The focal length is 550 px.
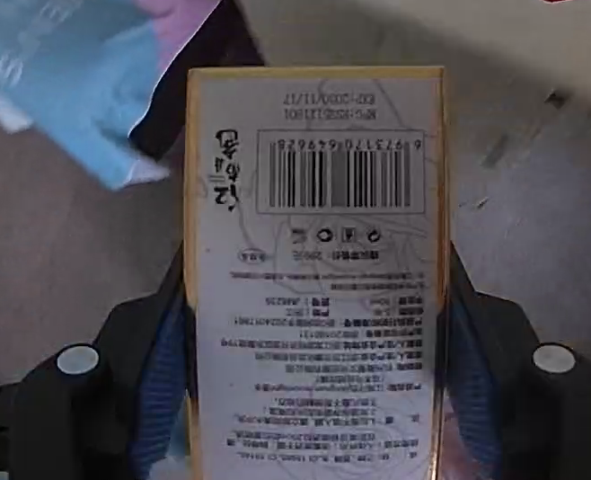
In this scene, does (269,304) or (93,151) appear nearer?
(269,304)

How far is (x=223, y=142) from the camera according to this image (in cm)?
9.8

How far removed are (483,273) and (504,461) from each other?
0.896m

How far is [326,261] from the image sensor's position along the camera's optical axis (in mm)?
98

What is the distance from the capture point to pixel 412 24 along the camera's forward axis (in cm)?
23.9

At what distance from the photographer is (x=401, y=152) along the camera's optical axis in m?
0.096

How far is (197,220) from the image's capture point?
0.099 meters

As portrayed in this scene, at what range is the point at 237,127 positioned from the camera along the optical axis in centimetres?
9.7

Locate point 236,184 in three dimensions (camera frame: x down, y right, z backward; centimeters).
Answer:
(-1.0, -1.0, -9.8)

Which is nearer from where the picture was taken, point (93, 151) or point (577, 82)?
point (577, 82)

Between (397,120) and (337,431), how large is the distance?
5.9 cm

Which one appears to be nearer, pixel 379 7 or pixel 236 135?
pixel 236 135

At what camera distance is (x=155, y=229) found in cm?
101.3

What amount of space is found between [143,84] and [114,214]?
1.438ft

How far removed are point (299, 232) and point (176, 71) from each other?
69.4 cm

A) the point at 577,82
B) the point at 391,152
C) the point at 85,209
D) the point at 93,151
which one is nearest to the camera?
the point at 391,152

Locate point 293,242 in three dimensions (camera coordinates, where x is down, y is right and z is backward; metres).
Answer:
(0.000, 0.000, -0.098)

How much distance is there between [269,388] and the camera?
0.329 feet

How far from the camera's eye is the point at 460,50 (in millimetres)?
240

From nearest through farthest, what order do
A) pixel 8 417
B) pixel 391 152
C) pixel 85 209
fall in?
pixel 8 417 → pixel 391 152 → pixel 85 209

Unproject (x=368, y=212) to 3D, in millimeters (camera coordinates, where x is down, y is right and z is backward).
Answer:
(-5, 13, -97)

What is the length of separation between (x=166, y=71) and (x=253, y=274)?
2.211 feet

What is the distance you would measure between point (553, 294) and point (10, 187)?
3.600 feet
